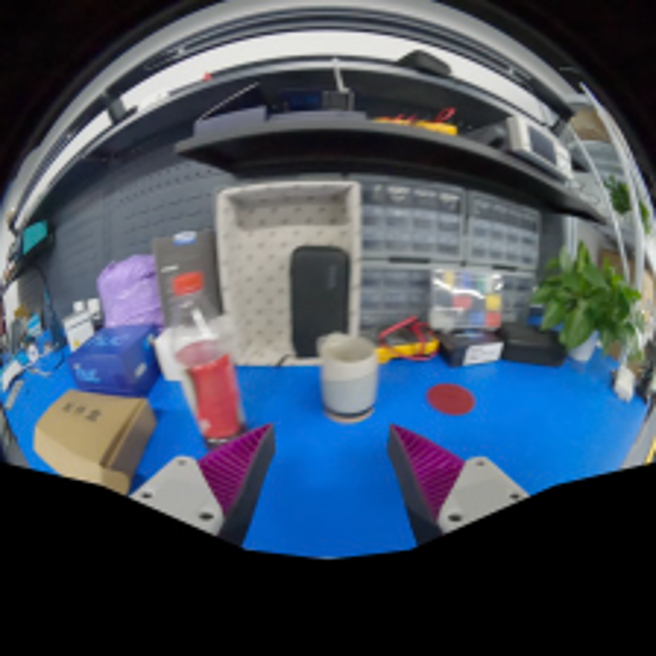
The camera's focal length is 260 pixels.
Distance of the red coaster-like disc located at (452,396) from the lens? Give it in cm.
Around 40.5cm
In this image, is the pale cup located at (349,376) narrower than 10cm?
Yes
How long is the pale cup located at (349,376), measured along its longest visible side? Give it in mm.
Around 121mm
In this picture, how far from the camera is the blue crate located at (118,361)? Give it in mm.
Around 341mm
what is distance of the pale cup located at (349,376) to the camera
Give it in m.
Around 0.337m
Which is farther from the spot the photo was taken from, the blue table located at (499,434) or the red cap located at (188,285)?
The blue table
